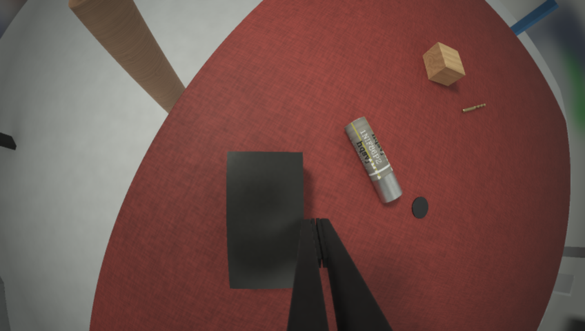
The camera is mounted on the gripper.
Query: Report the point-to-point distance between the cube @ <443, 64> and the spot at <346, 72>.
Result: 0.104 meters
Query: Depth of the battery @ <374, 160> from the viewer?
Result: 0.149 meters
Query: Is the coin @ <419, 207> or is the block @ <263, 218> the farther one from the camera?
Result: The coin
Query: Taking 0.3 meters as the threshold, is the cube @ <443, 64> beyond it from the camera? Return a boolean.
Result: False
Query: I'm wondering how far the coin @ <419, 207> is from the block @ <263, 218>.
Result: 0.135 meters
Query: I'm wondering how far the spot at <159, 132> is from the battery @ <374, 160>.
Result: 0.163 meters
